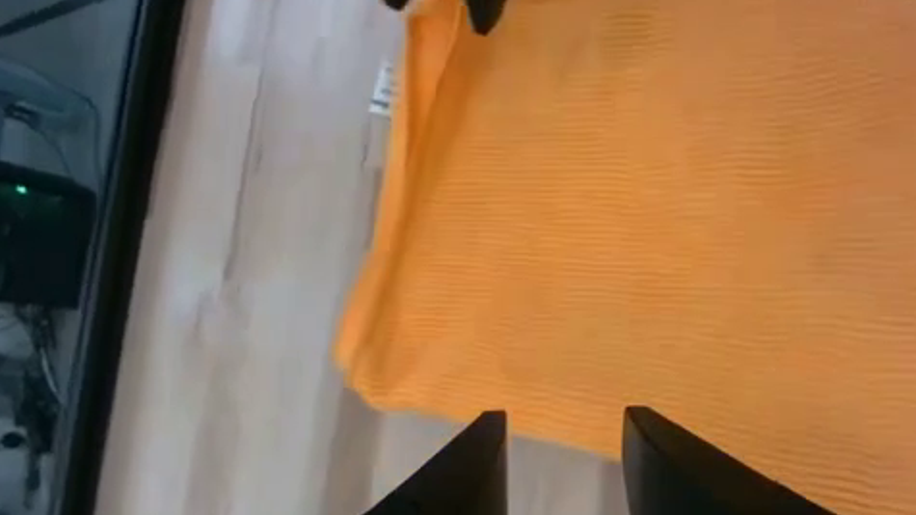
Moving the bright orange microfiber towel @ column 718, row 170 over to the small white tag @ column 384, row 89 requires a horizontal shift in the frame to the left.
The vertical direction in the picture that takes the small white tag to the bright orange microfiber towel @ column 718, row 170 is down.
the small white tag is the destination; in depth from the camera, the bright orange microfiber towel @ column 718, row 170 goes farther
